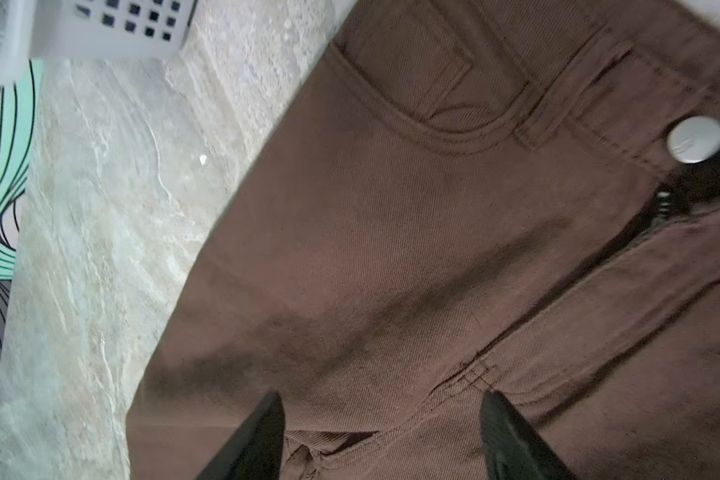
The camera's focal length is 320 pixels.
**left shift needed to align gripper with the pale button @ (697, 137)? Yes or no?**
No

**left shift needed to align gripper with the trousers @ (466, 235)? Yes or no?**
No

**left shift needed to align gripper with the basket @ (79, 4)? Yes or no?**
Yes

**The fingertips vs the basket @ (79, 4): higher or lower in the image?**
Lower

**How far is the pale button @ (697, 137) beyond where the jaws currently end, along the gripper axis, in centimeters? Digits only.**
6.8

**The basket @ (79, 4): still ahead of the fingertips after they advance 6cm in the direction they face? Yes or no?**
Yes

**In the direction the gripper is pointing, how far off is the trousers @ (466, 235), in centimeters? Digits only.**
9.2

